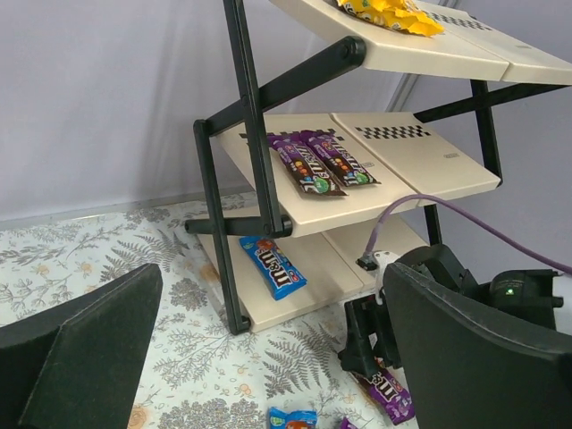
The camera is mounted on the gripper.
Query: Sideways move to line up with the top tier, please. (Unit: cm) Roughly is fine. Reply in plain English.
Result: Laterally, the top tier lies away from the gripper tips by 21 cm right.
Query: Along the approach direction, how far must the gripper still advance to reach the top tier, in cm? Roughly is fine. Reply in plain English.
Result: In the gripper's forward direction, the gap from the tips to the top tier measures 32 cm.
